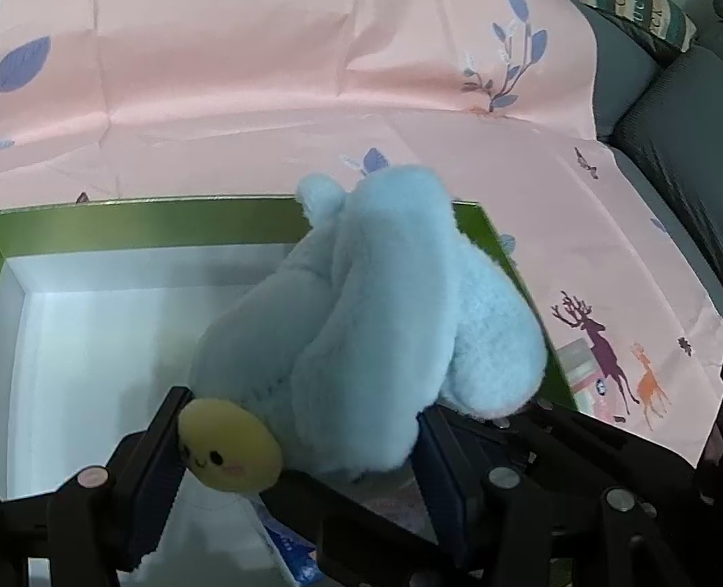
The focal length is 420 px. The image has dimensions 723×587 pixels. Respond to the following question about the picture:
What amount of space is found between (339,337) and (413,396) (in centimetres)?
2.1

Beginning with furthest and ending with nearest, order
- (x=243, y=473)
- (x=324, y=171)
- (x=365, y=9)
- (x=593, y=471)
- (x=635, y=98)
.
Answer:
1. (x=635, y=98)
2. (x=365, y=9)
3. (x=324, y=171)
4. (x=593, y=471)
5. (x=243, y=473)

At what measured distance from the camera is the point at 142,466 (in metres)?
0.07

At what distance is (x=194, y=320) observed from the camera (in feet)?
0.71

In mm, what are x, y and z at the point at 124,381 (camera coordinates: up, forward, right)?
(-45, 183, -118)

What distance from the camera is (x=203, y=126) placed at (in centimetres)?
31.9

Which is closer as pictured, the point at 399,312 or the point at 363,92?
the point at 399,312

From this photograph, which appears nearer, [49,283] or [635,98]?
[49,283]

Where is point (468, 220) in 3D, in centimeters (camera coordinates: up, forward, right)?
(4.3, 23.8, 6.3)

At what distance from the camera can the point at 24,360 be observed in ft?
0.54

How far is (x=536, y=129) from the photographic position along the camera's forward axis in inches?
20.29

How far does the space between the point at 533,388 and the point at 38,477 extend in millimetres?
209

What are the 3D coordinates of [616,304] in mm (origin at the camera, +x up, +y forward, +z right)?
(-11, 345, 245)

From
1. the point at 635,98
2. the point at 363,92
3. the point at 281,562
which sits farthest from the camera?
the point at 635,98

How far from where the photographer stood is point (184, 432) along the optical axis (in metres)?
0.09

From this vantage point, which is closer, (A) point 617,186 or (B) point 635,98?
(A) point 617,186

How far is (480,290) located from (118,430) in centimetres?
17.4

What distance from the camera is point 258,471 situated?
8.5cm

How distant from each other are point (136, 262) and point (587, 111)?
28.17 inches

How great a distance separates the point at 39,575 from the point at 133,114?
1.210ft

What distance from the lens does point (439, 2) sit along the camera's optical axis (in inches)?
15.36

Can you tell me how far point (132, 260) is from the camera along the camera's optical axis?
0.624 feet

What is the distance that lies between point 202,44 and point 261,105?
89mm
